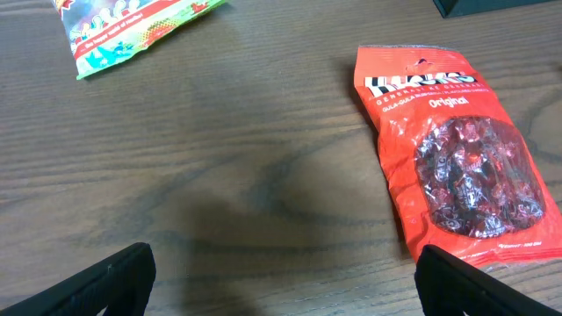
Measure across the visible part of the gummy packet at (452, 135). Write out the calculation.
Actual size ≈ 15.6 cm
Endpoints: (423, 46), (495, 262)
Size in the image = √((495 - 423)² + (262 - 46)²) = 228 px
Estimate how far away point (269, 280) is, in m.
0.18
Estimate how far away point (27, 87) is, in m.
0.23
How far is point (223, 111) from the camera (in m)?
0.23
